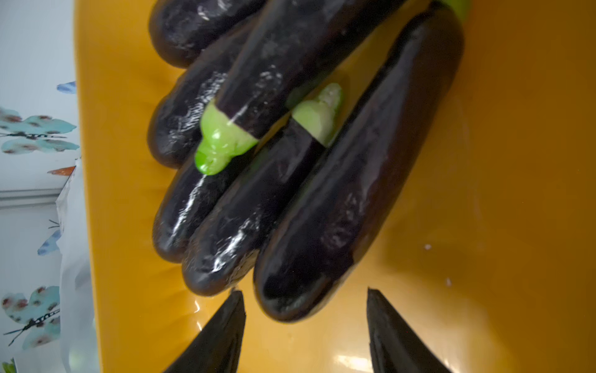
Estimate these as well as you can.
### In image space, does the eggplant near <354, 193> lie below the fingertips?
No

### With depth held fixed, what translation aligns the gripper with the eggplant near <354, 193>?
Right 20mm, then up 51mm

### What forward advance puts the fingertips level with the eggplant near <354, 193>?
5mm

